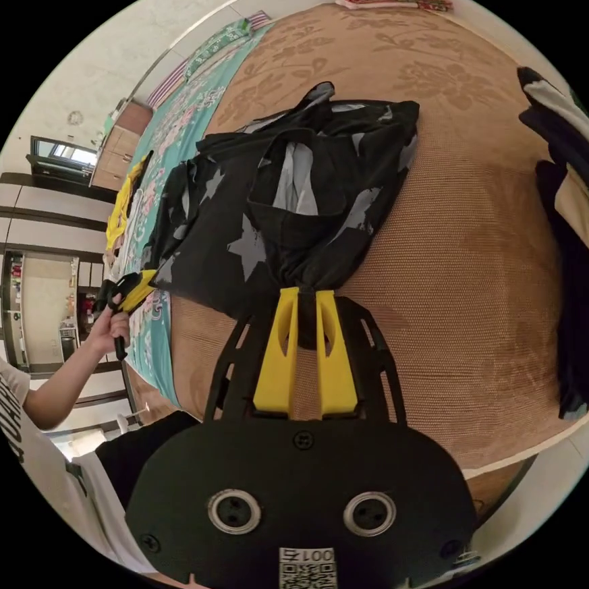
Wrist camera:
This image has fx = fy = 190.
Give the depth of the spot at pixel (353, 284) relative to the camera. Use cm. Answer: 18.1cm
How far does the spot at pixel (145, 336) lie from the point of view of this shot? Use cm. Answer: 39.0cm
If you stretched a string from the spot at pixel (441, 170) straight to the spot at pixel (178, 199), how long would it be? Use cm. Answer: 40.0cm
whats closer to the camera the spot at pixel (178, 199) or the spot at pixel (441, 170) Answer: the spot at pixel (441, 170)
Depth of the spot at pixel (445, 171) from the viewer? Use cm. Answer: 13.2cm
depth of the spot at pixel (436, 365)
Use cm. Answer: 13.5cm
